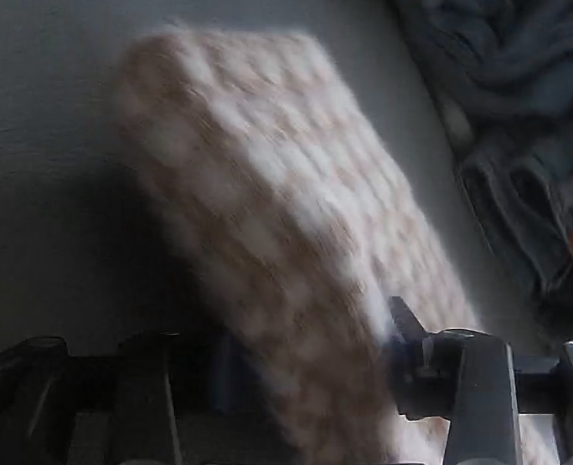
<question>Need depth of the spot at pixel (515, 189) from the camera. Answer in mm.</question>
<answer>around 347 millimetres</answer>
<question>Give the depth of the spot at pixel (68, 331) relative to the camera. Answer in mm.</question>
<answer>around 108 millimetres</answer>
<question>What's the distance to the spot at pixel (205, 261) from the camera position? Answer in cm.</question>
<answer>around 10.1 centimetres</answer>
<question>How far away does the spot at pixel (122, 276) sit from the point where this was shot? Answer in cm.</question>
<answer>around 12.1 centimetres</answer>
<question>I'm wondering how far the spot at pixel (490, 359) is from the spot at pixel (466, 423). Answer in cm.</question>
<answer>around 1.9 centimetres</answer>
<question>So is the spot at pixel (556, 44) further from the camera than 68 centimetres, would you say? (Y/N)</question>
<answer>N</answer>
